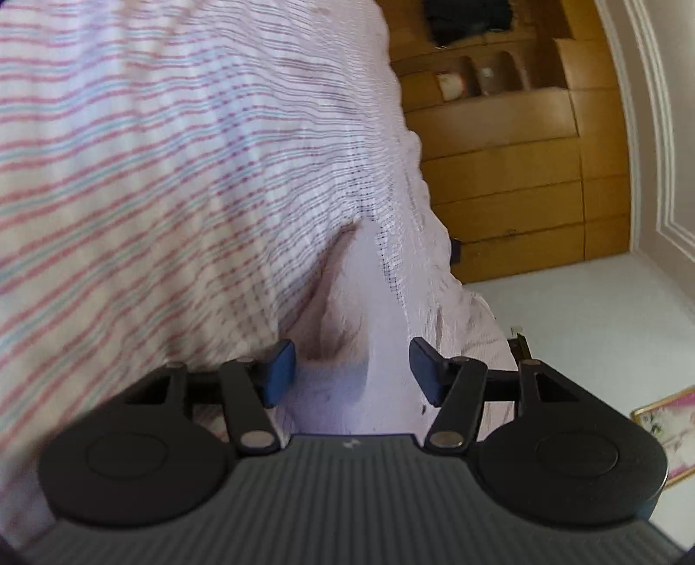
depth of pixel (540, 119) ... 2447 millimeters
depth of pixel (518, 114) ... 2476 millimeters
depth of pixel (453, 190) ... 2955 millimeters
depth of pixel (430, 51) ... 2705 millimeters
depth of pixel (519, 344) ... 2380 millimeters
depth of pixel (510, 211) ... 2963 millimeters
